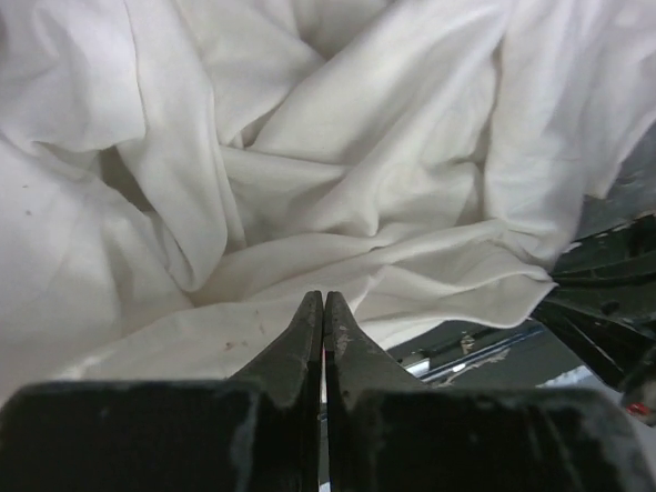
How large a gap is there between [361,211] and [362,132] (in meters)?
0.03

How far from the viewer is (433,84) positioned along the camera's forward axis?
0.17 m

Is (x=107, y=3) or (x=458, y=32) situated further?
(x=458, y=32)

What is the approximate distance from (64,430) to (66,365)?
0.16 m

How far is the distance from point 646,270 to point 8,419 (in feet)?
0.80

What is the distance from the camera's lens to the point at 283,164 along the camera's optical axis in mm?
183

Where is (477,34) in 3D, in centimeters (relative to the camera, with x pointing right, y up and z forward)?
(5.8, 8.2, 16.6)

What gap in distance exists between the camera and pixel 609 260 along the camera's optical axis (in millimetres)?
331

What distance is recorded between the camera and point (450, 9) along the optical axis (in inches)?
6.21

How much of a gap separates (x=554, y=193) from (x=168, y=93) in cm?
20.5

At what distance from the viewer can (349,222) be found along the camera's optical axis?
7.78 inches

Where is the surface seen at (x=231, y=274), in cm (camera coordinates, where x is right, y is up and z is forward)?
(-4.4, -1.3, 19.7)

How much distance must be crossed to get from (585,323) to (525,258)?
0.05 m

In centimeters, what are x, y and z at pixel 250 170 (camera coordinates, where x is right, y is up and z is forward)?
(-3.3, 3.2, 18.3)

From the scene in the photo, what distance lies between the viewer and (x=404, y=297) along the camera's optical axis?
22.3 cm

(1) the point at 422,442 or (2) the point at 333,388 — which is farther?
(2) the point at 333,388

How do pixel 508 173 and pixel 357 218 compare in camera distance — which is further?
pixel 508 173

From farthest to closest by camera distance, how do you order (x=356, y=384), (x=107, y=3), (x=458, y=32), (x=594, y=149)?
(x=594, y=149)
(x=458, y=32)
(x=107, y=3)
(x=356, y=384)

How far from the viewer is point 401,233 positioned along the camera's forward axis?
216 millimetres

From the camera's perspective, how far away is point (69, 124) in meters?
0.15

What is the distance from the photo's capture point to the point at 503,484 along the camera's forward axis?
0.03 m

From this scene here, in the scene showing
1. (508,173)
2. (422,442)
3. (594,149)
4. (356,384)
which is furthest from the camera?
(594,149)

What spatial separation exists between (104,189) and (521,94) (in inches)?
7.14
